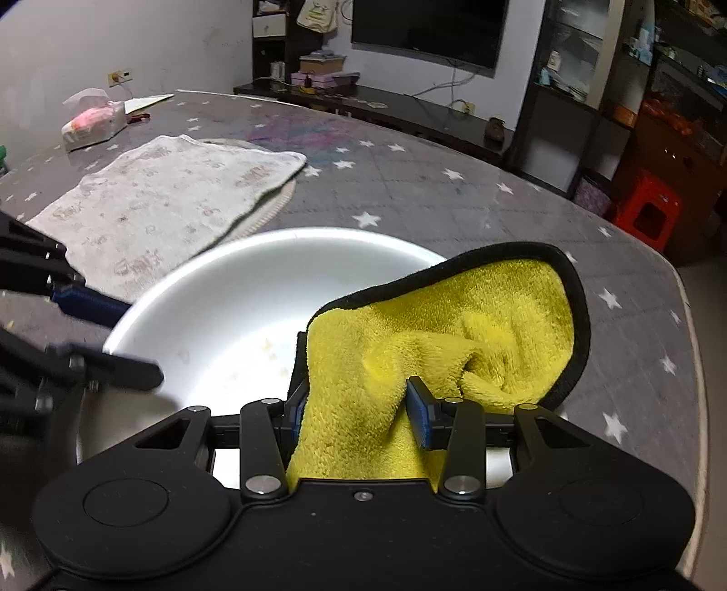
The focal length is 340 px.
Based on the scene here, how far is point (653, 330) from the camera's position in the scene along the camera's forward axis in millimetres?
236

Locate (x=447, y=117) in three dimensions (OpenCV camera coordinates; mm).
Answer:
(506, -1121, 1797)

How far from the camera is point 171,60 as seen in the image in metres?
1.54

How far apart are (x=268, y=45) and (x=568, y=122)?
219.9 centimetres

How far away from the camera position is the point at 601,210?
4.747 ft

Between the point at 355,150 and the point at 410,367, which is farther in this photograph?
the point at 355,150

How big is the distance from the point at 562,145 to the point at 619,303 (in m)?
1.89

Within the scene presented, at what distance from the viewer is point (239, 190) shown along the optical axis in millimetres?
317

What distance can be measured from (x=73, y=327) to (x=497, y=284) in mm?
286

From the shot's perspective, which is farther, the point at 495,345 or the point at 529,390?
the point at 495,345

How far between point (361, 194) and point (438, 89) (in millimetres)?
2136

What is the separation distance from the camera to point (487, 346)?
15.8 centimetres

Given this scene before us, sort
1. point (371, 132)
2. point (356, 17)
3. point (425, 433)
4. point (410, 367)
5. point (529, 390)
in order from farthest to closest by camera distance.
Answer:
point (356, 17) → point (371, 132) → point (410, 367) → point (529, 390) → point (425, 433)

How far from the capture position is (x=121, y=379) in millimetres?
119

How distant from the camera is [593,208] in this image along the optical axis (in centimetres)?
146.3

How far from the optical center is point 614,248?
0.32 m

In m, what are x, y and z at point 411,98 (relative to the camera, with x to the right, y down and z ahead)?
(0.327, -1.402, 2.021)

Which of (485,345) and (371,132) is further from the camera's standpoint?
(371,132)

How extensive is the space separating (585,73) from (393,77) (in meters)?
1.36

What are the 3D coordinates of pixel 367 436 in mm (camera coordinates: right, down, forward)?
(1, 44, 105)

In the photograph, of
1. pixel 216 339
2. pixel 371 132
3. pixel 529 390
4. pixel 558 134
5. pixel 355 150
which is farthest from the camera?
pixel 558 134

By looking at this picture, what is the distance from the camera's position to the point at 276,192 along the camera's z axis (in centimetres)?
31.5

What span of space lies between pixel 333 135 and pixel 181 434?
0.45 metres
